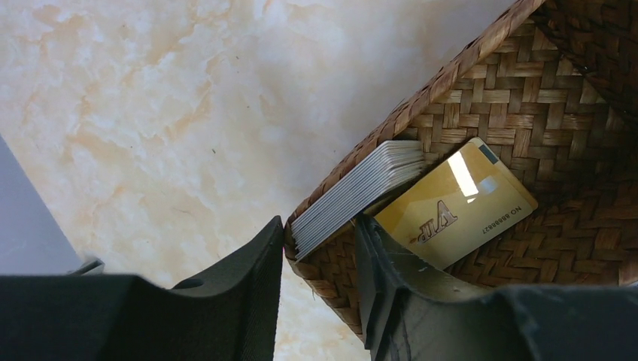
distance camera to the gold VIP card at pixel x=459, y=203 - 18.2 centimetres.
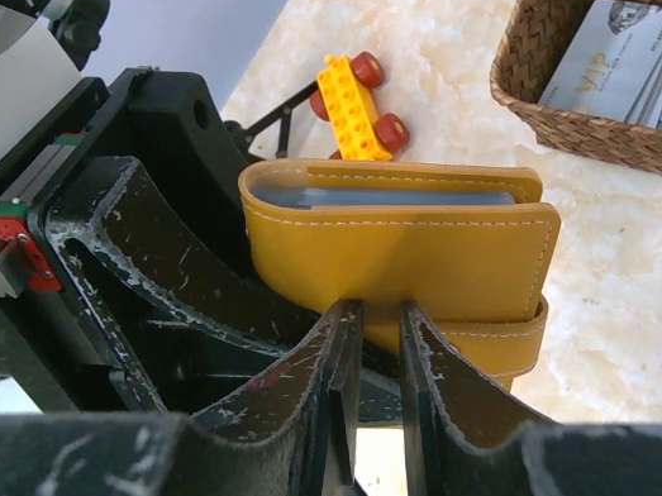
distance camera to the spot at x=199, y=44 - 58.6 centimetres.
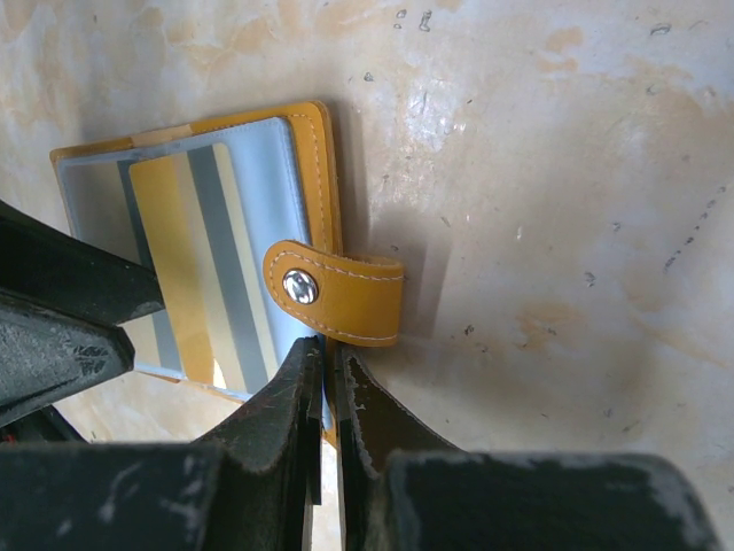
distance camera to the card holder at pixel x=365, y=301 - 13.0 centimetres.
